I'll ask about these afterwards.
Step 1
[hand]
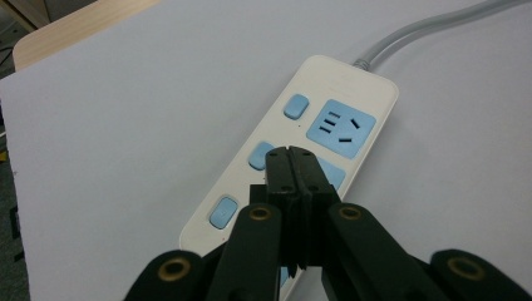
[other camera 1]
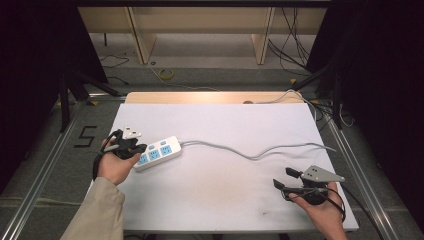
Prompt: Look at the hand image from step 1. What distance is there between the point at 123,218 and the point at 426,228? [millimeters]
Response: Estimated: 208mm.

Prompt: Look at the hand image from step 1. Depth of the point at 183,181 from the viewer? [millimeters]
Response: 207mm.

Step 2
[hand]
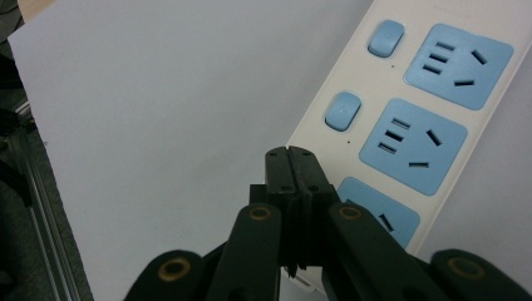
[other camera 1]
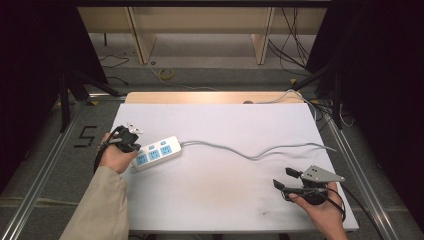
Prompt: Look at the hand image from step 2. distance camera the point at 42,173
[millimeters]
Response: The depth is 1025mm.

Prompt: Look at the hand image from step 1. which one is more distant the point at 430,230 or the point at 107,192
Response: The farther one is the point at 107,192.

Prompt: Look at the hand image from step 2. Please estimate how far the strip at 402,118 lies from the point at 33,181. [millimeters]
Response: It's about 1316mm.

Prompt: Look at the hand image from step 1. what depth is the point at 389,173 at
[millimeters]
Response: That's 188mm.

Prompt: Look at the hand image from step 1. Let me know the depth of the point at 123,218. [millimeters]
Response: It's about 201mm away.

